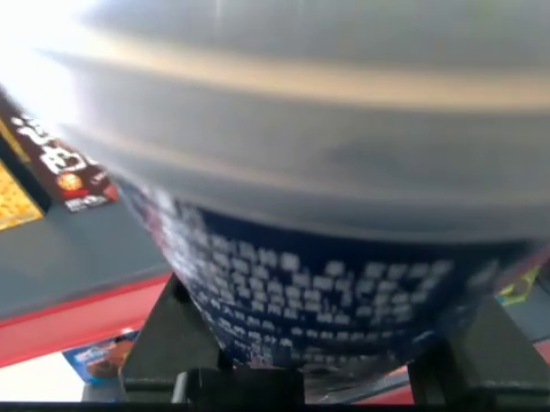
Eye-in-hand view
- Given the surface at (x=2, y=224) and the surface at (x=134, y=261), return the one farther from the camera.
= surface at (x=2, y=224)
- Is the surface at (x=52, y=351) nearer to the point the photo was taken from than the surface at (x=9, y=223)? Reply YES or NO.
= YES
- Tell me the distance from the viewpoint to the surface at (x=104, y=354). [cm] Just the number.
= 60.1
- distance from camera to the surface at (x=85, y=219)? [cm] Just the number.
= 37.9
- Find the distance between the surface at (x=48, y=156) and the camera. [cm] Just the number.
= 34.2
- I want to know how far the surface at (x=48, y=156) is from the surface at (x=134, y=261). [cm] Just the number.
= 12.6
- Distance between the surface at (x=52, y=351) and the surface at (x=85, y=219) please
[cm] Just the number.
= 12.8
